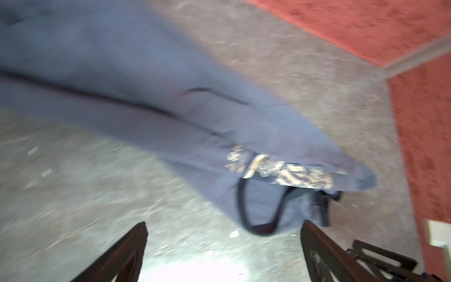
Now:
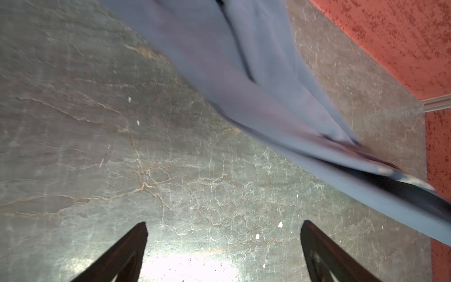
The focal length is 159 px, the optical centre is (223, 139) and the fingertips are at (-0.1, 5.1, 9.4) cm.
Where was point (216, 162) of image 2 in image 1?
[147, 190]
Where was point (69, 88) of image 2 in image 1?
out of view
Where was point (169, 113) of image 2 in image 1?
[83, 154]
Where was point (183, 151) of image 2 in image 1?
[104, 190]
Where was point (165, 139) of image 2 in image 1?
[80, 182]
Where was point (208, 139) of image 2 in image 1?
[133, 169]
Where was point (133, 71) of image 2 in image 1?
[32, 120]
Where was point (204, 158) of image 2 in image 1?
[131, 190]
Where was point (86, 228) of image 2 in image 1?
out of view
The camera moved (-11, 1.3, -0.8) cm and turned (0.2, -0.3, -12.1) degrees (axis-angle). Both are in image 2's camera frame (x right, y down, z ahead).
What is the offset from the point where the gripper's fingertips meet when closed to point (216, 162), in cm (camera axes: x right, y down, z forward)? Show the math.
Same point in image 1: (147, 190)
Lens distortion: small
With the camera's turn undone = (147, 190) rotated by (-0.2, 0.3, 12.1) degrees = (139, 174)
Disparity in x = 139 − 216 = -77 px
Pixels from centre = 139 − 223 = -84 px
Depth = (focal length × move right − pixels from centre × move ahead) / disparity = (159 × (-11) − (-84) × (-0.8)) / (-77) = (-1749 − 67.2) / (-77) = -1816.2 / (-77) = 23.6 cm
Right of the camera ≈ -1.0 cm
Down from the camera ≈ 3.1 cm
From the fingertips = (right, down, depth) − fingertips = (-1.0, 3.1, 23.6) − (-0.1, 5.1, 9.4) = (-0.9, -2.0, 14.2) cm
Between the fingers? no
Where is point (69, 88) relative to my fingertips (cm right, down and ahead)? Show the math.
Same point in image 1: out of view, so can't triangulate
Estimated depth ≈ 17.7 cm
Right of the camera ≈ -17.3 cm
Down from the camera ≈ -5.4 cm
From the fingertips = (right, down, depth) − fingertips = (-17.3, -5.4, 17.7) − (-0.1, 5.1, 9.4) = (-17.2, -10.5, 8.3) cm
Between the fingers? no
